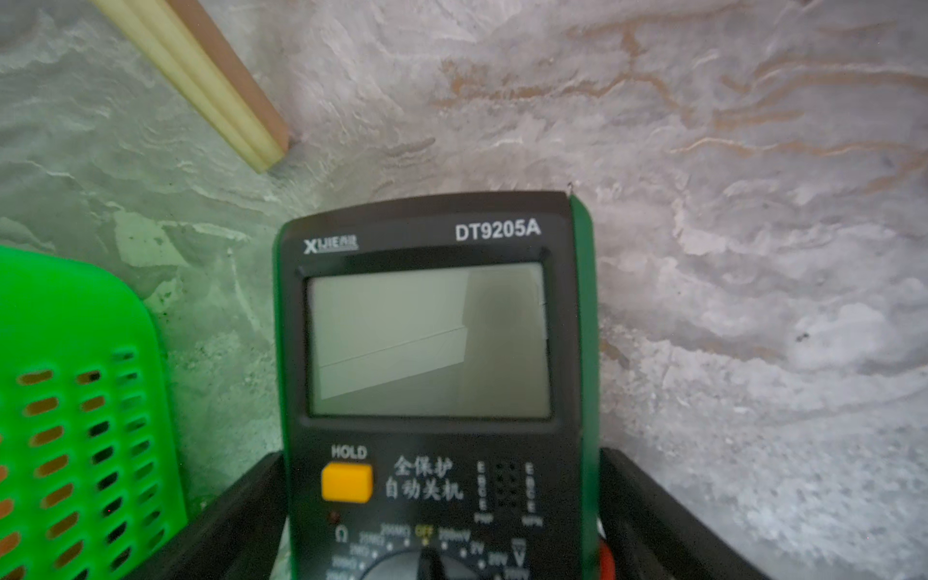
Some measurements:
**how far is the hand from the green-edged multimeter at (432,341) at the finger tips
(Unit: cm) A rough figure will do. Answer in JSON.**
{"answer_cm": 4}

